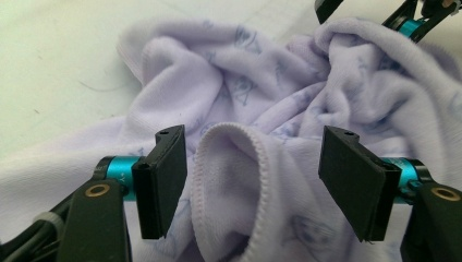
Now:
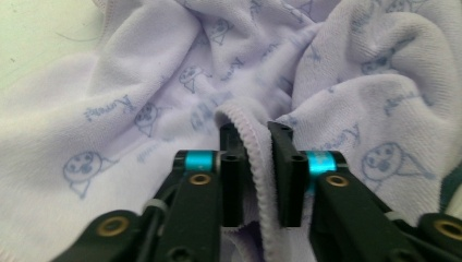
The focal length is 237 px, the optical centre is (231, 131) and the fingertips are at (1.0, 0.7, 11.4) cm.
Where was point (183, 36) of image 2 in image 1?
[207, 90]
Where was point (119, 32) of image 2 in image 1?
[146, 89]
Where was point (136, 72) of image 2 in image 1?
[156, 125]
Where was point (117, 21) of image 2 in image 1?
[145, 77]
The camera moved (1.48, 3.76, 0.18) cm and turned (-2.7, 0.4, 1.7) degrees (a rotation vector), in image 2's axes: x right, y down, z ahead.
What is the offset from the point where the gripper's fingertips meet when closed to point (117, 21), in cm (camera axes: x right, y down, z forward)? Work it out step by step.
Match in image 1: (145, 77)
Lens distortion: small
With the camera's turn undone = (145, 77) rotated by (2.7, -0.4, -1.7) degrees = (140, 68)
Disparity in y = 68 - 21 = 47 px
Pixels from centre = 68 - 131 = -63 px
Depth = (focal length × move down - pixels from centre × move ahead) / disparity = (237 × 3.76 - (-63) × 0.18) / 47 = (891.12 - (-11.34)) / 47 = 902.46 / 47 = 19.2 cm
Right of the camera = (x - centre x) × depth / focal length = (117 - 231) × 19.2 / 237 = -9.2 cm
Down from the camera = (y - centre y) × depth / focal length = (21 - 131) × 19.2 / 237 = -8.9 cm
From the fingertips = (right, down, depth) - fingertips = (-9.2, -8.9, 19.2) - (1.0, 0.7, 11.4) = (-10.2, -9.6, 7.8) cm
Is that point where the fingertips would close? no
